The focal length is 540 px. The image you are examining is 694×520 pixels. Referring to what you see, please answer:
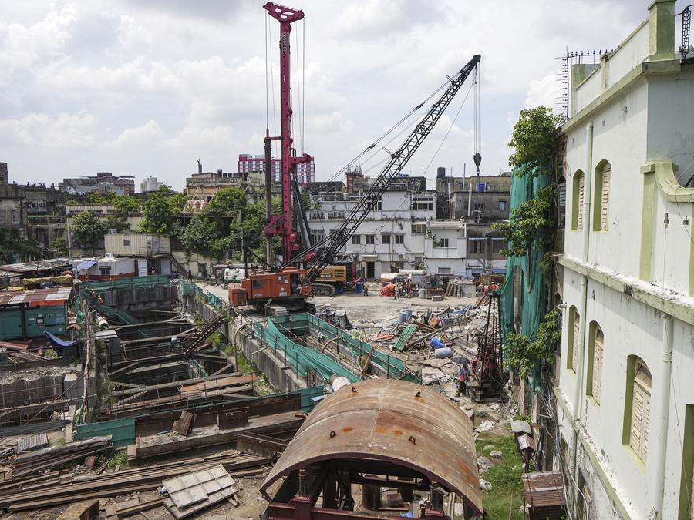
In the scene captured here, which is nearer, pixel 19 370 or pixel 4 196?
pixel 19 370

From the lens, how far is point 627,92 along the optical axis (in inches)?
304

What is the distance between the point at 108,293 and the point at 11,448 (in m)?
26.1

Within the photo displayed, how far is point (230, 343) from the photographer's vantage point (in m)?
30.3

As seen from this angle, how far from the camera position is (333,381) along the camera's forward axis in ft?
54.5

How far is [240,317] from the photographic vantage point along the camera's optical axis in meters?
29.2

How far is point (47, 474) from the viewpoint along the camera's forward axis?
535 inches

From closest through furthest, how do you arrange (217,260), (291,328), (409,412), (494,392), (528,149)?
(409,412) → (528,149) → (494,392) → (291,328) → (217,260)

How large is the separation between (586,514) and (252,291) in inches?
919

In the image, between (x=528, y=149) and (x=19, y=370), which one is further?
(x=19, y=370)

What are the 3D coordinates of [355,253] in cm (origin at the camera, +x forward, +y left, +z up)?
(4851, -77, 62)

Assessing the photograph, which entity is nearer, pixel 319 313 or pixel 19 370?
pixel 19 370

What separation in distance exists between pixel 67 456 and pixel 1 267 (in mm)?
30390

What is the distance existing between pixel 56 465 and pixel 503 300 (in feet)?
45.5

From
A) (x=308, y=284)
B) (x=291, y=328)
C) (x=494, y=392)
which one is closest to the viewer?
(x=494, y=392)

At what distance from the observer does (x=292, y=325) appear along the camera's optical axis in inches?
1054

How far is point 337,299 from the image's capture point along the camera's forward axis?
3989 cm

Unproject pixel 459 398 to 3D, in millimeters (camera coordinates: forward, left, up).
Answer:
(18645, -3925, -4804)

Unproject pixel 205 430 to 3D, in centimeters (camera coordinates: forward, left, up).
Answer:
(1553, 394, -478)

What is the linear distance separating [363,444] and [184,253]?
49.8m

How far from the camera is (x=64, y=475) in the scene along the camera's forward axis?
1362cm

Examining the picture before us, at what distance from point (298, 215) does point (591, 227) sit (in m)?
36.4

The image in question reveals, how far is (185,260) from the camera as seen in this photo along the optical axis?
5405 cm
